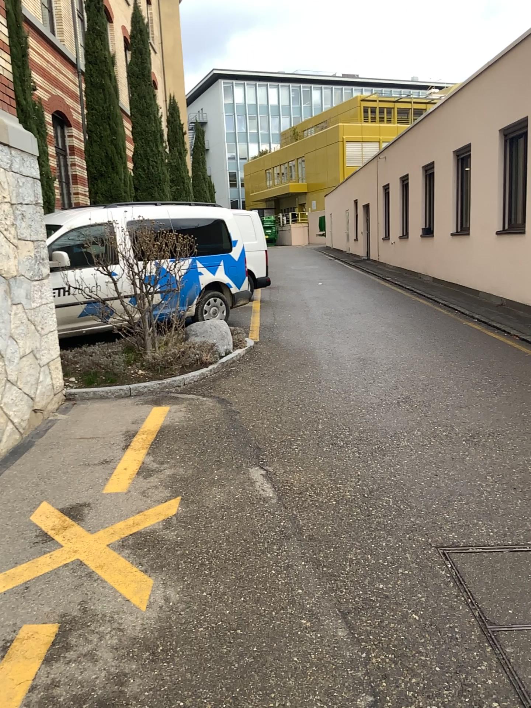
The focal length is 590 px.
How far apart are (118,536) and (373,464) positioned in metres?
1.69

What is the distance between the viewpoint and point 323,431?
436cm

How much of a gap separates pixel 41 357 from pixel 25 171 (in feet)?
4.79

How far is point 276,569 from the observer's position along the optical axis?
2.66m

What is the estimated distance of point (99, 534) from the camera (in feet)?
9.25

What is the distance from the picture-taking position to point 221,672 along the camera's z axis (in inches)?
81.4

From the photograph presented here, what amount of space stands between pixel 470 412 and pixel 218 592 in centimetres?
301

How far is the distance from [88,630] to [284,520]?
117 centimetres

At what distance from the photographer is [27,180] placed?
4.60 meters

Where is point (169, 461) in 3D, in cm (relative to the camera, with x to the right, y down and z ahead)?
(-63, 77, 390)

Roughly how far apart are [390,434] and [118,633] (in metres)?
2.56

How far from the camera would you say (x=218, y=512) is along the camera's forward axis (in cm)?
322

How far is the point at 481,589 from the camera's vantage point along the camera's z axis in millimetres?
2480

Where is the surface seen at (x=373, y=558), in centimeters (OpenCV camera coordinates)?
(51, 99, 273)

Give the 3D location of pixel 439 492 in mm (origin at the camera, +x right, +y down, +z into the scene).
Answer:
(1012, 843, 3393)

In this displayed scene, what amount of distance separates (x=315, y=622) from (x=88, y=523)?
1398mm

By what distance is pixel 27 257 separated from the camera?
15.1 ft

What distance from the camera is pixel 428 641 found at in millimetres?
2188
